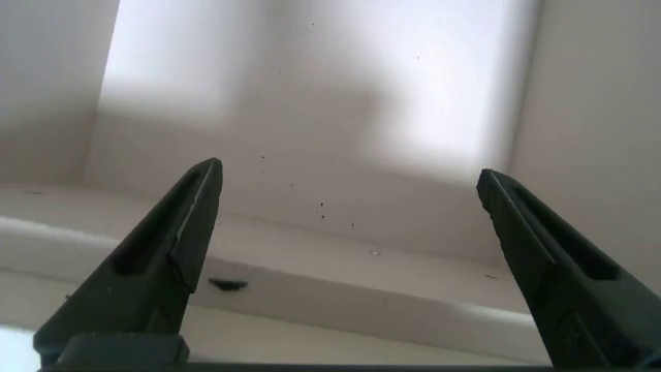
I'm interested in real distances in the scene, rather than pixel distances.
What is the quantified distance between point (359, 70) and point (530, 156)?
14.1cm

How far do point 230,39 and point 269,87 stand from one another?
0.151 feet

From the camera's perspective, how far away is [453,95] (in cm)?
27.2

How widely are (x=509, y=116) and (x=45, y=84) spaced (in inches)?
13.03

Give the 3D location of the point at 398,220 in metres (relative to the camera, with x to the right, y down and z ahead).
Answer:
(0.055, 0.029, 0.273)

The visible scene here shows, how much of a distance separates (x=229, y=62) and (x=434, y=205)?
0.644ft

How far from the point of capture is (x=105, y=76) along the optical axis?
0.843 ft

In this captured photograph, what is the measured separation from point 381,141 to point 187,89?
156 millimetres

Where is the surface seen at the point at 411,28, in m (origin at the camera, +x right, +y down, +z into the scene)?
(0.065, -0.124, 0.267)

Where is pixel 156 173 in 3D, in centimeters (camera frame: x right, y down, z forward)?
(-13.4, -0.9, 26.1)

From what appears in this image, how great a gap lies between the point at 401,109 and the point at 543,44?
0.11m

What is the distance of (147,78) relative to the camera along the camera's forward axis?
25.8 cm

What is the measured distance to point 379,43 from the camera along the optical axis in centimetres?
26.6

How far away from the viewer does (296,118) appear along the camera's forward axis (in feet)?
0.87

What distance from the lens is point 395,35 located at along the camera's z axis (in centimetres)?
26.7

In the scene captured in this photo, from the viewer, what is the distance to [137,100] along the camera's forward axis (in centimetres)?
25.9

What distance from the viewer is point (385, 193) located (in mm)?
272

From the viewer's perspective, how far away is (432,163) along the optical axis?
0.897 ft
